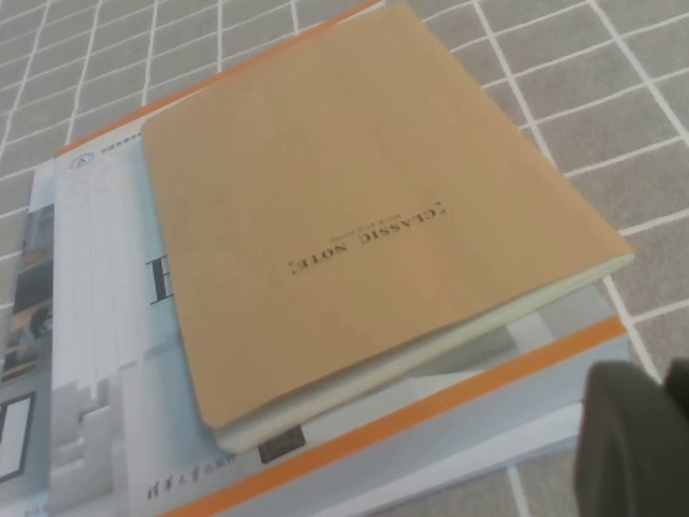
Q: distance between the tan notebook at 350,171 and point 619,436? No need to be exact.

Around 0.27 m, point to point.

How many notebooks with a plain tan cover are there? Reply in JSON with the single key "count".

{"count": 1}

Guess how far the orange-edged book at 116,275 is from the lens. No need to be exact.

About 0.38 m from the camera.

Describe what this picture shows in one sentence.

A tan notebook labelled "CLASSIC NOTE" lies on top of a larger book with orange edging, on a grey surface with a grid of white lines, and part of a dark gripper shows at the lower right.

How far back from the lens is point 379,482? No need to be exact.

Roughly 0.28 m.

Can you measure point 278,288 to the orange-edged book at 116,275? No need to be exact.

My estimate is 0.10 m.

